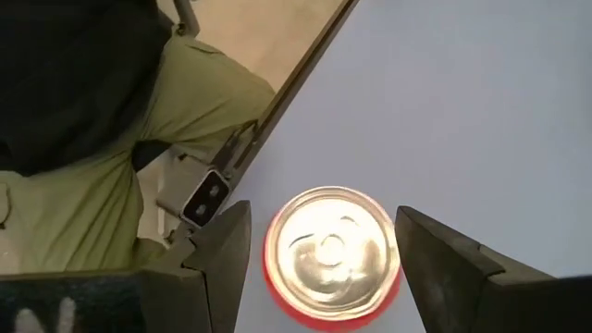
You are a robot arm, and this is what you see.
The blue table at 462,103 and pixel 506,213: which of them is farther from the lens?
The blue table at 462,103
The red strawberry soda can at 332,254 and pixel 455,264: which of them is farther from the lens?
The red strawberry soda can at 332,254
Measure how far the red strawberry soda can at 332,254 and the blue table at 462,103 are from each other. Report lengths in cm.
23.5 cm
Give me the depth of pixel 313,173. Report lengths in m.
0.268 m
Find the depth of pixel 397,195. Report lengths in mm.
252 mm
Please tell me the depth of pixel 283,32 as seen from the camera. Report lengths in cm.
157.6 cm
